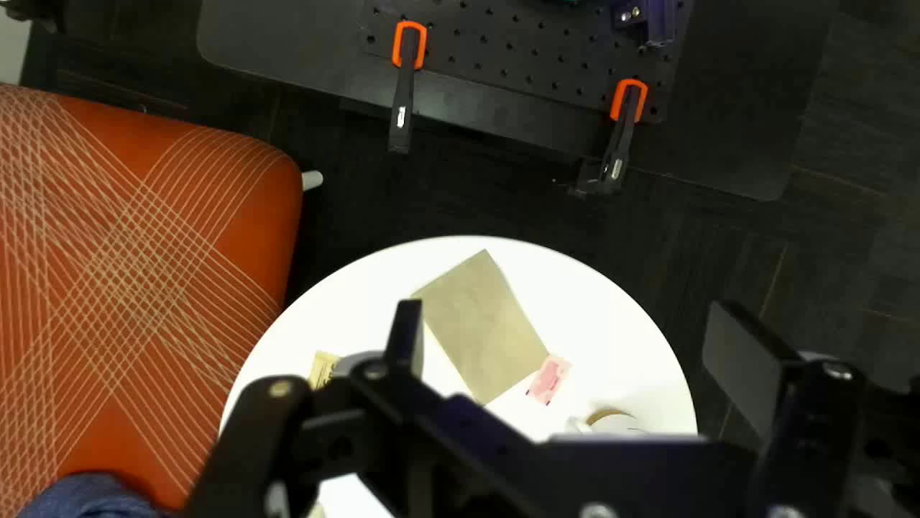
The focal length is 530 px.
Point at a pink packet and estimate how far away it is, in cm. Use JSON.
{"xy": [554, 371], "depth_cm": 65.4}
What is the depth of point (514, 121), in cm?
51.8
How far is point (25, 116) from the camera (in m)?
0.819
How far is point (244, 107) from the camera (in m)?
1.284
